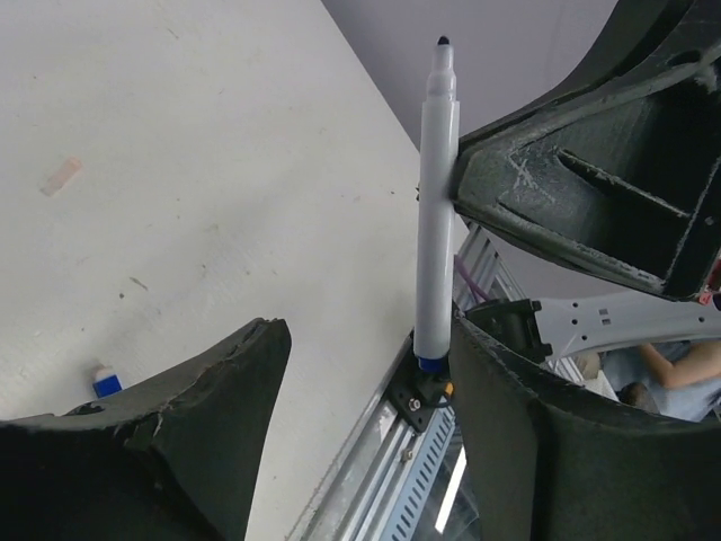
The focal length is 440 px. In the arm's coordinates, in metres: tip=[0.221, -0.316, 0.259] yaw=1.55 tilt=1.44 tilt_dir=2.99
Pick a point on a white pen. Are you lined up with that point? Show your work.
White pen: pixel (439, 124)
Spot straight below the gripper: (125, 421)
Gap right in the picture ≈ -0.029 m, after correcting for the viewing angle (in raw pixels, the point is right of the landing spot)
Gap up in the picture ≈ 0.029 m
Picture right, in the arm's axes = (cos(yaw), sin(yaw)) = (cos(1.55), sin(1.55)) = (0.021, 1.000)
Picture up, in the arm's axes = (-sin(yaw), cos(yaw)) = (-1.000, 0.021)
Move = gap right × picture right + gap up × picture up = -0.029 × (0.021, 1.000) + 0.029 × (-1.000, 0.021) = (-0.030, -0.028) m
New position = tip + move = (0.221, -0.316) + (-0.030, -0.028) = (0.191, -0.344) m
Length of the move = √((-0.030)² + (-0.028)²) = 0.041 m
Lined up (within 0.02 m)? 0.041 ≥ 0.02, so no
